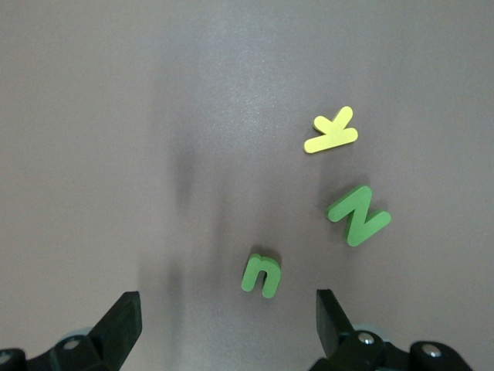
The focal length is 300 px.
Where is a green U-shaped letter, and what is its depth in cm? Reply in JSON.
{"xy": [258, 263], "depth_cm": 19.4}
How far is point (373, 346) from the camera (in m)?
0.100
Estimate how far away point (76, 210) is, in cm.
20.3
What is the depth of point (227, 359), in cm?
21.0
